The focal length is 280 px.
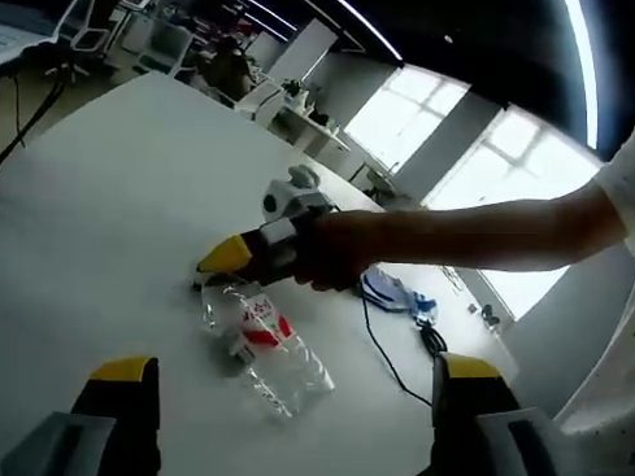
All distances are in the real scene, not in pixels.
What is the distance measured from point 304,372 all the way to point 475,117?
3.655 metres

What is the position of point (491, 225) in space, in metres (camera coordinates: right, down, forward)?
(0.201, -0.015, 0.268)

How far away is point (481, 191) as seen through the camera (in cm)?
260.2

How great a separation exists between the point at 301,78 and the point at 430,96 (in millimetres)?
3182

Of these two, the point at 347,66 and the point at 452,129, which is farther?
the point at 347,66

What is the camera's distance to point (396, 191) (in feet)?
10.706

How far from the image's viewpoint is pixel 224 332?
218 mm

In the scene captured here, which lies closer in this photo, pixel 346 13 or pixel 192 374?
pixel 192 374

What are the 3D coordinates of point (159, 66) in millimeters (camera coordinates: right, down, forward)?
(-1410, -1586, 1817)

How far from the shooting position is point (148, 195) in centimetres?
30.0

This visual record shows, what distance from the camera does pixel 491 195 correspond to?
249.0cm

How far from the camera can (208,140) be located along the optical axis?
0.569 meters

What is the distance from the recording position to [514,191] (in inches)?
89.93

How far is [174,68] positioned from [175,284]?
2.533 m

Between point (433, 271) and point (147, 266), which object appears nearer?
point (147, 266)

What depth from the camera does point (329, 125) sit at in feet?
12.664

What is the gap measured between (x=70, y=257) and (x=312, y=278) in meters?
0.257

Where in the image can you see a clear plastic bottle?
[261, 350]
